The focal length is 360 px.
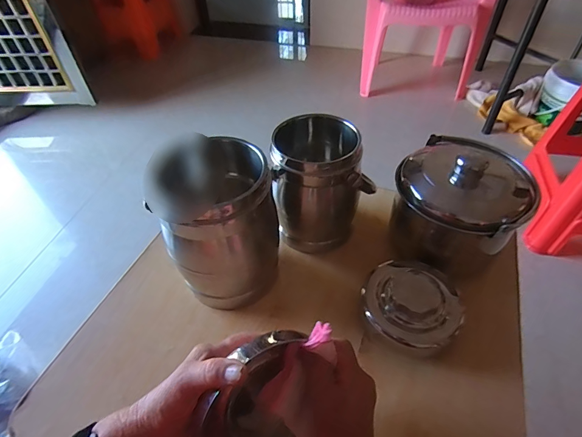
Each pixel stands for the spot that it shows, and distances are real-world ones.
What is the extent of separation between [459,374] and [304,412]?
0.221 m

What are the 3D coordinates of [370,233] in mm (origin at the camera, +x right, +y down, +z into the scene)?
(140, 26, 639)

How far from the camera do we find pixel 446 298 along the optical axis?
19.33 inches

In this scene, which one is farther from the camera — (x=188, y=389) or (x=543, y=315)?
(x=543, y=315)

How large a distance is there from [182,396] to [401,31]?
2.313 meters

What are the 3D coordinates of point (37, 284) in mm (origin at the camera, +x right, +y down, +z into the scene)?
(-830, 216, 1193)

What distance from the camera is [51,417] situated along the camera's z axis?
45.4cm

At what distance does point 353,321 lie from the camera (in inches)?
20.37

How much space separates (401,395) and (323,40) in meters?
2.217

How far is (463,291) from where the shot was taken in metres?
0.548

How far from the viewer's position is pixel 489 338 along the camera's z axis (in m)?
0.499

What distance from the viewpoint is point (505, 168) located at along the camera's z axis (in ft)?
1.713

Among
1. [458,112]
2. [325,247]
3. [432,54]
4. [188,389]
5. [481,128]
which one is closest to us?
[188,389]

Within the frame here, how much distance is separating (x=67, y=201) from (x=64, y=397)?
125.6 cm

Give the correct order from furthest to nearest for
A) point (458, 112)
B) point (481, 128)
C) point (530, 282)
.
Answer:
point (458, 112)
point (481, 128)
point (530, 282)

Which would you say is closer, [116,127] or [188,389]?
[188,389]

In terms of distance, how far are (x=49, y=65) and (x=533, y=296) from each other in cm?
208.0

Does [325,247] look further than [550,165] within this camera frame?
No

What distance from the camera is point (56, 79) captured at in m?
1.671

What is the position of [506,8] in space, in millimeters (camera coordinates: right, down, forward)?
(1088, -1062, 1840)

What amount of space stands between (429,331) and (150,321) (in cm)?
39.1

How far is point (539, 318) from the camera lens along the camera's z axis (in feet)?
3.471

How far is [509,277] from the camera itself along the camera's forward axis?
570mm
